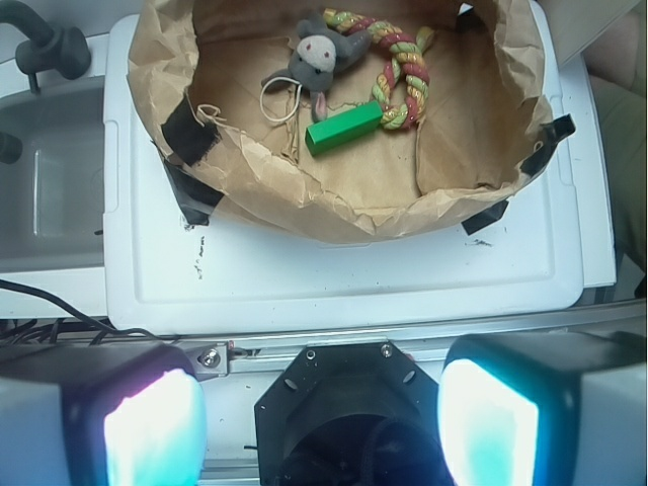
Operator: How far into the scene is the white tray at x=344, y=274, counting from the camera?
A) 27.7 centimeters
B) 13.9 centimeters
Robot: A) 27.7 centimeters
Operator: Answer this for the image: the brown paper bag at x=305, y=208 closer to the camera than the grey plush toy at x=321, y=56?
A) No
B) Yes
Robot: B) Yes
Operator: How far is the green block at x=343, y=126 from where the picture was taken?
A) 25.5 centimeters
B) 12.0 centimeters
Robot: A) 25.5 centimeters
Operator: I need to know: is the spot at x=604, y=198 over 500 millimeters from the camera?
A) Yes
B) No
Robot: B) No
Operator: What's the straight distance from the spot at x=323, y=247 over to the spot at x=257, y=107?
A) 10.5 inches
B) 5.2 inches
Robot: B) 5.2 inches
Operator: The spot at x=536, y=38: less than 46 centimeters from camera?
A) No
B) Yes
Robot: B) Yes
